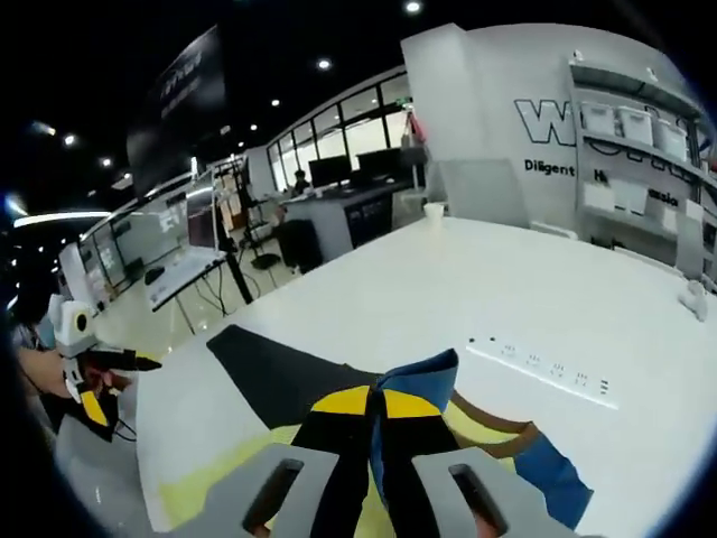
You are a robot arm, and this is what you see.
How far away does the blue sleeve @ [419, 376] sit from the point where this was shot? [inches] I'd say 5.0in.
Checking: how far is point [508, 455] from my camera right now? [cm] Its depth is about 16.3cm.
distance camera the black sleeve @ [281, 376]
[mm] 325mm, roughly.
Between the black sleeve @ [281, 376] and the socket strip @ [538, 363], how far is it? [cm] I'd say 37.8cm.
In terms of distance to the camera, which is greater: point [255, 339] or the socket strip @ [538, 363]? Probably point [255, 339].
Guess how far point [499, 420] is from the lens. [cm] It's 20.6cm away.
